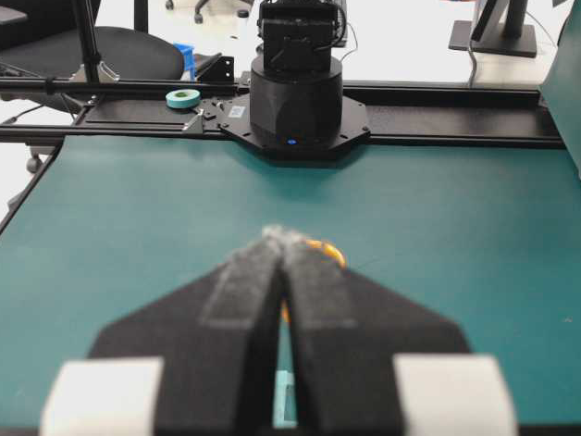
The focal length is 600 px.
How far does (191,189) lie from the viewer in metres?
0.570

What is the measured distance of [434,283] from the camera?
454 mm

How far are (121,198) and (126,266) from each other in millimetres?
102

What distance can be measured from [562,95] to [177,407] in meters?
0.647

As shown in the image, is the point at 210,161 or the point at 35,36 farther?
the point at 35,36

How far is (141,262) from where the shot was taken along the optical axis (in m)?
0.476

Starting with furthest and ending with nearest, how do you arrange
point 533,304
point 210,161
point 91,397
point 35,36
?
point 35,36
point 210,161
point 533,304
point 91,397

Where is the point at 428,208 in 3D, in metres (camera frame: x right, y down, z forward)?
(0.125, -0.008, 0.543)

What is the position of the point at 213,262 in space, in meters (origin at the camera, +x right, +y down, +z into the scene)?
(-0.061, 0.035, 0.477)

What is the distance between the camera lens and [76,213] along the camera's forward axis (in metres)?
0.531

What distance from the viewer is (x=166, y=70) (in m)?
1.249

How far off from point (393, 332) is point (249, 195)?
0.473 metres

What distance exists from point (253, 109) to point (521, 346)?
13.88 inches

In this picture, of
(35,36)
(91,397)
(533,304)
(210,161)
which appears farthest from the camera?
(35,36)

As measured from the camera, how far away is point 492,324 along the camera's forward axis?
1.370 ft

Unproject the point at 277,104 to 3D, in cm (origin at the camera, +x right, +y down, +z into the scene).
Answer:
(-1.3, -11.0, 58.5)

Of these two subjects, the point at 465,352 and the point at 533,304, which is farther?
the point at 533,304

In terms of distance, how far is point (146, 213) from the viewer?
53.3 centimetres

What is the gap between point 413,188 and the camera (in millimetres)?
573

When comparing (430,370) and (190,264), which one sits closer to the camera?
(430,370)

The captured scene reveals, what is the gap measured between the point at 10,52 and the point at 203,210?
1.024m

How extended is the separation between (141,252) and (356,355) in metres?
0.420

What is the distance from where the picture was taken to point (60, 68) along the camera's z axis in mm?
1241
